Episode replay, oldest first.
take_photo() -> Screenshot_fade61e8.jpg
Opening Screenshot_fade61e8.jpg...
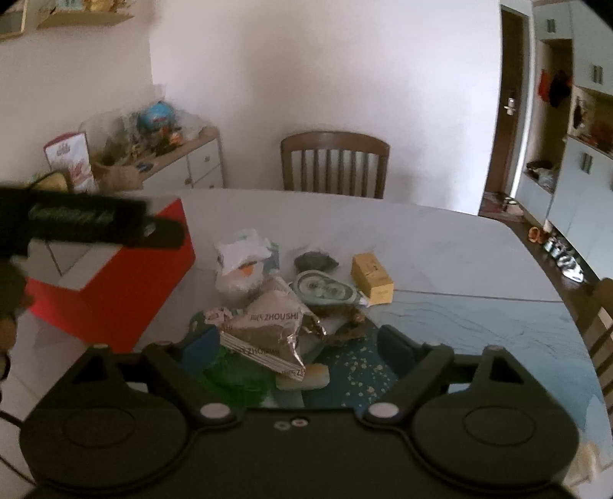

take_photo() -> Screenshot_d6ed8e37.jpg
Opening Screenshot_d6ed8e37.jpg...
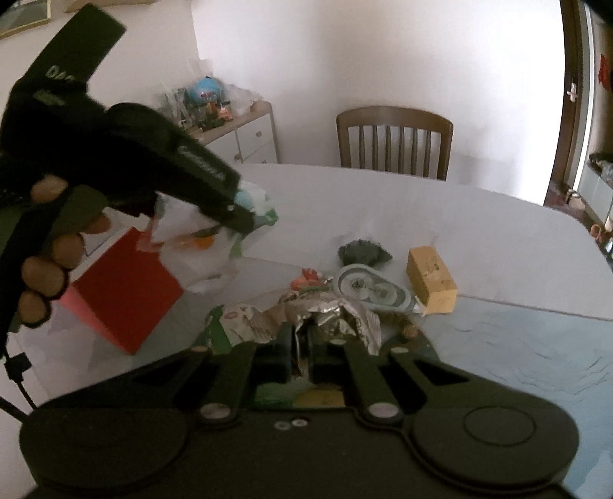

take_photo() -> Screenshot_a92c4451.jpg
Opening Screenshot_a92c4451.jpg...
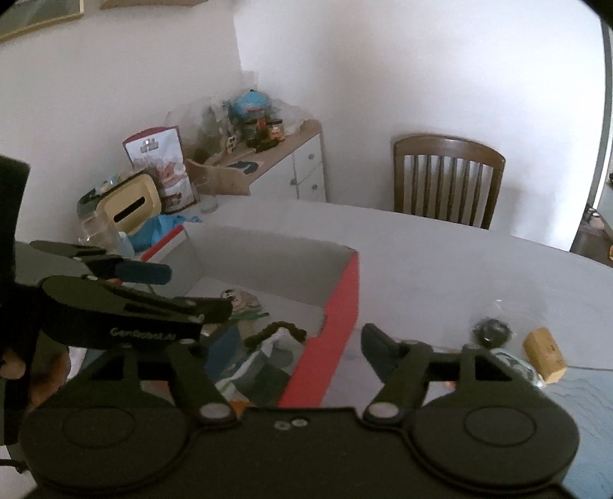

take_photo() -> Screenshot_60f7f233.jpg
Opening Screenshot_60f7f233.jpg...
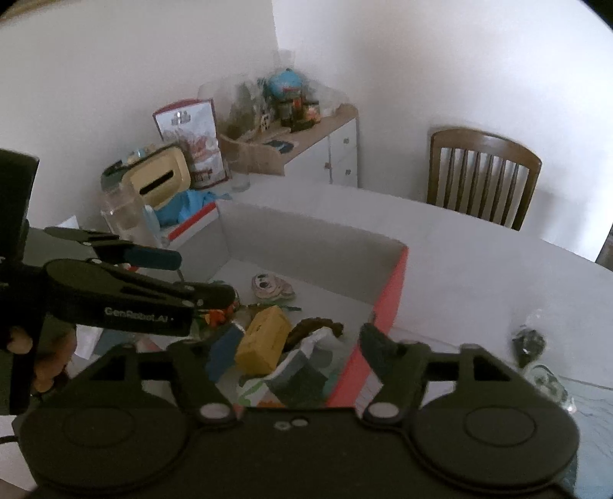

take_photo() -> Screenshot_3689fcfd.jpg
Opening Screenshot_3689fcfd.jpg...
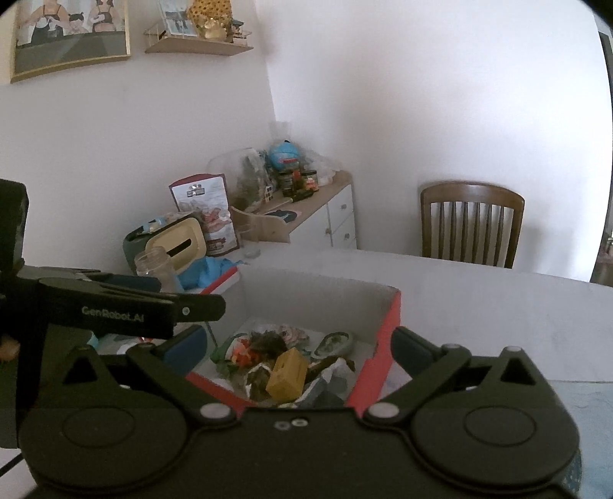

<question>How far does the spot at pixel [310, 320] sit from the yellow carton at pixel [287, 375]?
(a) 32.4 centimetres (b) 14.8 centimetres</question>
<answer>(b)</answer>
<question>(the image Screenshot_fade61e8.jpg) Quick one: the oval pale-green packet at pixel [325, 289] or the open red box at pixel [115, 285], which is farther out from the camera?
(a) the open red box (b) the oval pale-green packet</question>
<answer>(b)</answer>
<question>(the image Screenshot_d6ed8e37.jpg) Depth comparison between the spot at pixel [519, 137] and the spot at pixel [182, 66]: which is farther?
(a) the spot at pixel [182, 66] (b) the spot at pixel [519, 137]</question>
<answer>(a)</answer>
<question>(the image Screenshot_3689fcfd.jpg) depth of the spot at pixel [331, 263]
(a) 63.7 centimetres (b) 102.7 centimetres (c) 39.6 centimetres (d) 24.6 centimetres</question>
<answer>(a)</answer>
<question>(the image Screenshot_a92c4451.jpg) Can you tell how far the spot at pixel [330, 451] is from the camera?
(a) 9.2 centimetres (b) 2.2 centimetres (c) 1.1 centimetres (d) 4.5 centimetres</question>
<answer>(d)</answer>
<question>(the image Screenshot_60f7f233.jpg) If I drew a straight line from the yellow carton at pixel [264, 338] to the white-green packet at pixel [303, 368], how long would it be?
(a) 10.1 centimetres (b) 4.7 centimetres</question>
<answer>(b)</answer>
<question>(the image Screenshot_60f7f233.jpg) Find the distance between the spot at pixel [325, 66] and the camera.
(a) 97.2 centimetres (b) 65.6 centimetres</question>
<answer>(a)</answer>
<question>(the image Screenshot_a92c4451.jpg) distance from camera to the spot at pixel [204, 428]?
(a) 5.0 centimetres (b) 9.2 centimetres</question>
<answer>(a)</answer>
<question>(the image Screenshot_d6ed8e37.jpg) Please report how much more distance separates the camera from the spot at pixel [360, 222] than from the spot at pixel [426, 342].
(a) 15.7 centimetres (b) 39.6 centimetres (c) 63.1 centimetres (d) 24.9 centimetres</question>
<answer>(a)</answer>
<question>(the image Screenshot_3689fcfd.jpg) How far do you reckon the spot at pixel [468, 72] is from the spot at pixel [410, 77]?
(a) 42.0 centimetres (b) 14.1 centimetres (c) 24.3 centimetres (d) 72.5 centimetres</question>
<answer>(c)</answer>
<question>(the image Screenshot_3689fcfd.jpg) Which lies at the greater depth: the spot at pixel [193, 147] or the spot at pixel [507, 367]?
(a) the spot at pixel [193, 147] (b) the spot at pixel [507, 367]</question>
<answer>(a)</answer>
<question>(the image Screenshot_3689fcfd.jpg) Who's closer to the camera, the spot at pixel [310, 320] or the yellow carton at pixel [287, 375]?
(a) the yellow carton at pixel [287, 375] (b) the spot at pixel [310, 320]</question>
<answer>(a)</answer>
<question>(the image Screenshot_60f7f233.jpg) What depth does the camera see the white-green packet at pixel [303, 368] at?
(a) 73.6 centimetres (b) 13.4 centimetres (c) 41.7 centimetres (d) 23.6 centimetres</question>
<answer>(d)</answer>
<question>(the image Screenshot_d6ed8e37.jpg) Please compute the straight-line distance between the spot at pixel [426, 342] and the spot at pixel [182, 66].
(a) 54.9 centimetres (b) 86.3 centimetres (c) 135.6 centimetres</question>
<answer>(c)</answer>
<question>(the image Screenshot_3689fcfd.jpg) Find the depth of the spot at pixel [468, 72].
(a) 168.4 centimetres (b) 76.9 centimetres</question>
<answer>(b)</answer>
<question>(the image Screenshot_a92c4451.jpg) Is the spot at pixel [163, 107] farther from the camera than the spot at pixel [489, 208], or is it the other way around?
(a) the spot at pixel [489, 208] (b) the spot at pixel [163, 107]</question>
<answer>(a)</answer>
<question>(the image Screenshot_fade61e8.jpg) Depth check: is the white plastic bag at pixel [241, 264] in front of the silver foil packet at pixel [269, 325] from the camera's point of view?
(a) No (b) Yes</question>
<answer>(a)</answer>
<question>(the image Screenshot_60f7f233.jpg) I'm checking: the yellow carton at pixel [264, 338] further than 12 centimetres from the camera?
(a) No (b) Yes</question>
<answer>(b)</answer>
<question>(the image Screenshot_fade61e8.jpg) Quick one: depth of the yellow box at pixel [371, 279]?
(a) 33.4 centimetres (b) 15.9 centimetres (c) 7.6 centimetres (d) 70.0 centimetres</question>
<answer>(a)</answer>
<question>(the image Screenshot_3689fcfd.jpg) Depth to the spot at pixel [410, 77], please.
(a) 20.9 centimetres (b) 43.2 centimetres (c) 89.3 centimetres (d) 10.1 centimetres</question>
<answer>(c)</answer>
